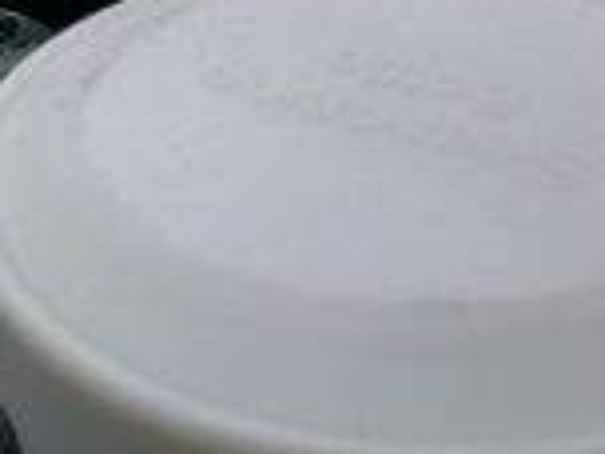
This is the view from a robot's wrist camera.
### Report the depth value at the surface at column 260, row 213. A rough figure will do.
About 6 cm

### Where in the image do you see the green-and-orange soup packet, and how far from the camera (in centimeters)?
Not in this picture

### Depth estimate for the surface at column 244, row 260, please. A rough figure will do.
About 6 cm

